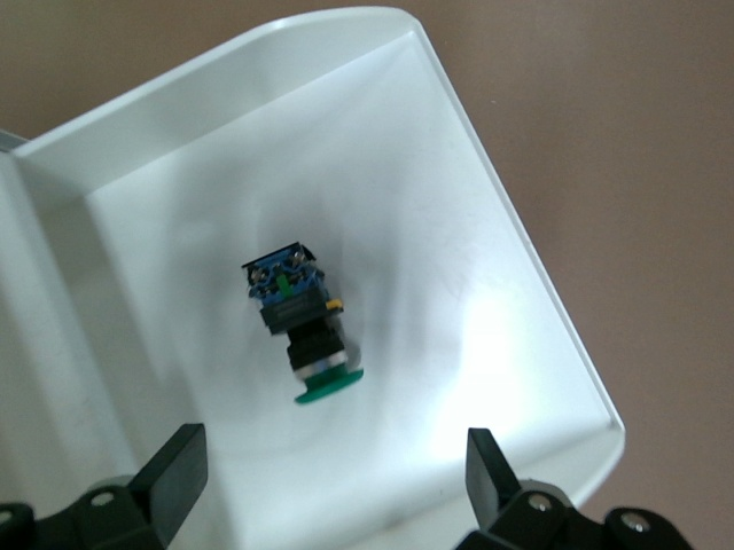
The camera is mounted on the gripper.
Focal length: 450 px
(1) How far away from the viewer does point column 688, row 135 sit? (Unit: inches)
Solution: 11.0 inches
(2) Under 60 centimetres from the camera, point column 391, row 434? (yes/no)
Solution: Yes
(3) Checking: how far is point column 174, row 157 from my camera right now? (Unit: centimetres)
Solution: 26.1 centimetres
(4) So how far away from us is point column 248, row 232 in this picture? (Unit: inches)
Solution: 10.1 inches
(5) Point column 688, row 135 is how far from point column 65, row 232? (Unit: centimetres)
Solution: 38.7 centimetres
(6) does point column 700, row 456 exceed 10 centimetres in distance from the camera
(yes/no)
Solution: Yes
